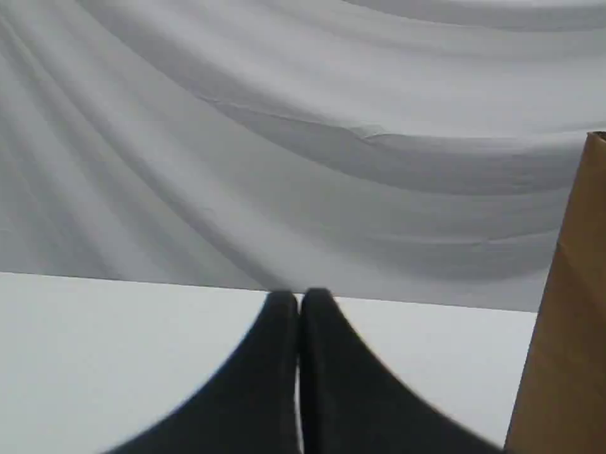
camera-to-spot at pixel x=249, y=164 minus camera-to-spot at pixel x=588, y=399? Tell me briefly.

Around 84.3 centimeters deeper.

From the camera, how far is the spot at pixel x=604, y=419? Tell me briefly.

Close to 33.4 centimeters.

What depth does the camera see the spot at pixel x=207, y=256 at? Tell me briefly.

Roughly 127.7 centimeters from the viewpoint.

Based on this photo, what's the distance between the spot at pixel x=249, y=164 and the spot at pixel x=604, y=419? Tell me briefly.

Best guess: 93.0 centimeters.

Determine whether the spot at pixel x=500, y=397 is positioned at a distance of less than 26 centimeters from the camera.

No.

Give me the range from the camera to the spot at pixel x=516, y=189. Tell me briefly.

Approximately 124.7 centimeters.

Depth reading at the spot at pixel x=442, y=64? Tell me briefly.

About 112.6 centimeters.

